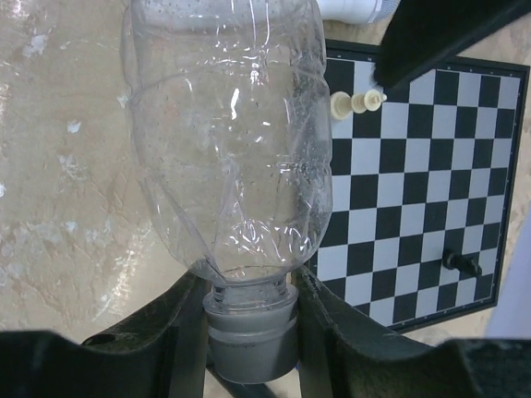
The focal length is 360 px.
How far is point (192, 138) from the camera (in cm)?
9.2
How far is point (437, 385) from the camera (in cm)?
3.8
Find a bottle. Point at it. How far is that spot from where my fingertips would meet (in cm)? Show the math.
Where the fingertips would meet: at (252, 271), depth ~ 14.9 cm
Bottle: at (231, 102), depth ~ 9.1 cm
Ahead = object depth - fingertip depth = 9.1 - 14.9 = -5.8 cm
Right of the fingertips ~ -0.5 cm
Down from the fingertips ~ -4.9 cm
Distance = sqrt(ahead**2 + right**2 + down**2) = sqrt((-5.8)**2 + (-0.5)**2 + (-4.9)**2) = 7.6 cm
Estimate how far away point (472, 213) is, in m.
0.445
